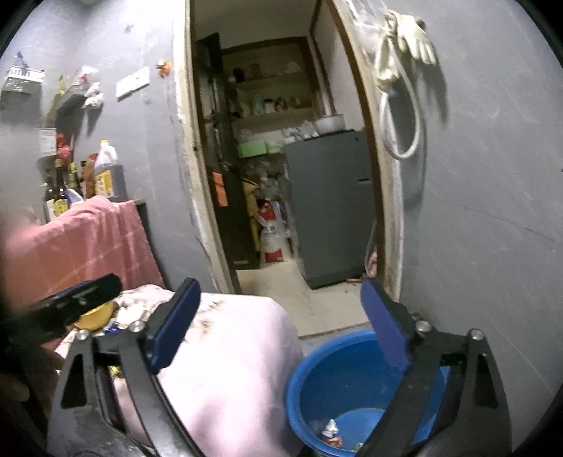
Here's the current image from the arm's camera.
deeper of the spot at <158, 156> and the spot at <240, 257>: spot at <240, 257>
depth reading for the spot at <252, 344> (cm): 27.7
the spot at <281, 46> observed depth (cm): 163.3
range to the spot at <442, 101> (cm): 43.6
depth of the spot at <355, 243> (cm): 117.8
